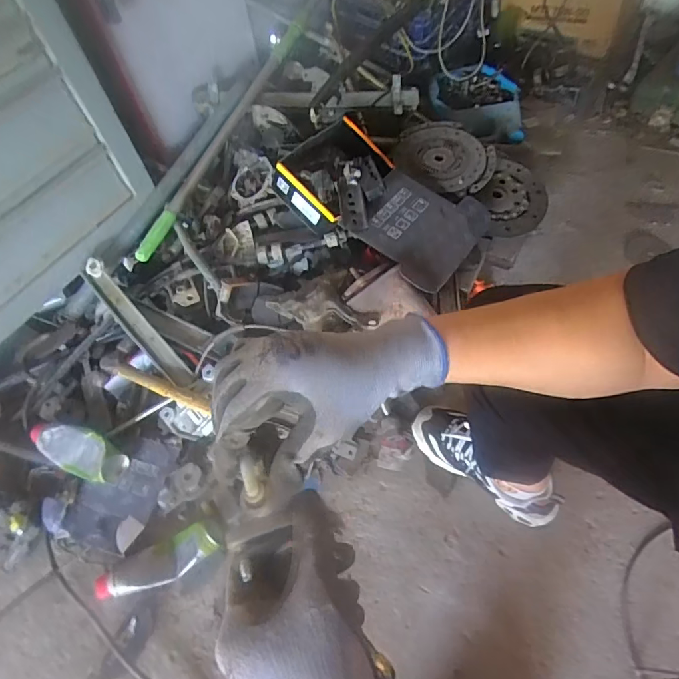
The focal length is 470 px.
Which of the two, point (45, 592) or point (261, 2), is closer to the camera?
point (45, 592)

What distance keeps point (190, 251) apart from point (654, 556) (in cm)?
100.2

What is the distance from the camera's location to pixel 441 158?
1.019m

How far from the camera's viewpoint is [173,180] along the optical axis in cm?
104.2

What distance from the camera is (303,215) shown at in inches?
38.73

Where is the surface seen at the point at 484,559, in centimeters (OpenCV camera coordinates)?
(23.7, 35.7, 76.6)

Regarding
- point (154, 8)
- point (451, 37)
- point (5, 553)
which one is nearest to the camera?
point (5, 553)

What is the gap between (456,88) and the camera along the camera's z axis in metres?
1.268

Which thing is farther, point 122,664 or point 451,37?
point 451,37

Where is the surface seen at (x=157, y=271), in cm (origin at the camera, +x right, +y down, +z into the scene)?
(-39.0, -14.6, 101.8)

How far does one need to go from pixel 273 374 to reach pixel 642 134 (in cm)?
139.2

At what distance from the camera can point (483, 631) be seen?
71.8 cm

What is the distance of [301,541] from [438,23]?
1.378 metres

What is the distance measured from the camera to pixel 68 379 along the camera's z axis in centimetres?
95.4

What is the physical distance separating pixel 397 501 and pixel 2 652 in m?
0.684

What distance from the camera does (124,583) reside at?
0.768 meters

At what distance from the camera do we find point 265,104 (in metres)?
1.133

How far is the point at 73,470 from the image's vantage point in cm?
84.6

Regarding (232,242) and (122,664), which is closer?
(122,664)

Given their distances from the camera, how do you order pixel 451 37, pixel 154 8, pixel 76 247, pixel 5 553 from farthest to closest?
pixel 451 37
pixel 154 8
pixel 76 247
pixel 5 553

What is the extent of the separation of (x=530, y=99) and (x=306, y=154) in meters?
0.781

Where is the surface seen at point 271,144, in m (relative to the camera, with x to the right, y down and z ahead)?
(-0.158, -0.456, 1.098)

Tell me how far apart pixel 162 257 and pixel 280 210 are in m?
0.280
